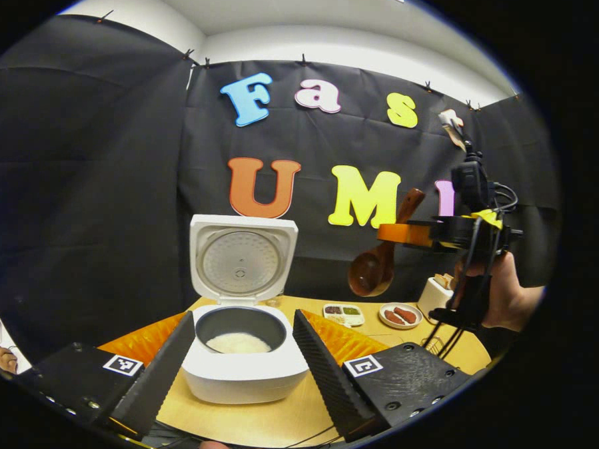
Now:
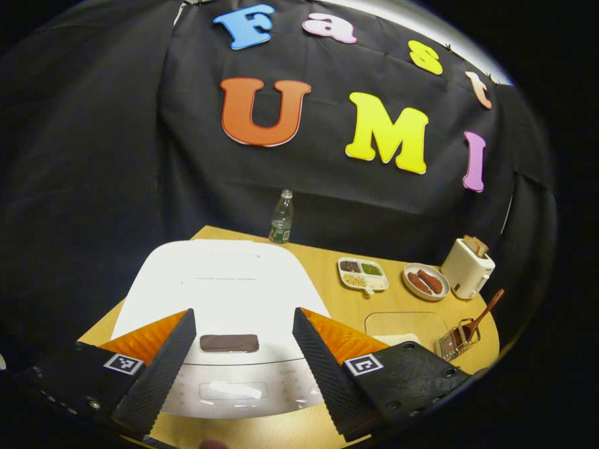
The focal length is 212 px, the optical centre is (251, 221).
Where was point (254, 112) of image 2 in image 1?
[256, 190]
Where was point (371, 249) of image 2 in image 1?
[352, 296]
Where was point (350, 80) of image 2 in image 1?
[332, 153]
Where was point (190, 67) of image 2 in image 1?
[202, 146]
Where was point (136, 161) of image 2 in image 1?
[159, 227]
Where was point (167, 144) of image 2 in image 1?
[184, 213]
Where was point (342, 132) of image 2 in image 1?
[325, 204]
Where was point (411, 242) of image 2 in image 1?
[391, 287]
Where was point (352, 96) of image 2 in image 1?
[334, 170]
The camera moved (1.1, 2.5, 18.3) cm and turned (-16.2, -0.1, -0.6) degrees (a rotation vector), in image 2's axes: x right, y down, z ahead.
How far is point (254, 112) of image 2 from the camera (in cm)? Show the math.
In image 1: (256, 190)
Lens distortion: too large to triangulate
Estimated depth ≈ 61.0 cm
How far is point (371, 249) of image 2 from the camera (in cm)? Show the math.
In image 1: (352, 296)
Lens distortion: too large to triangulate
Estimated depth ≈ 70.1 cm
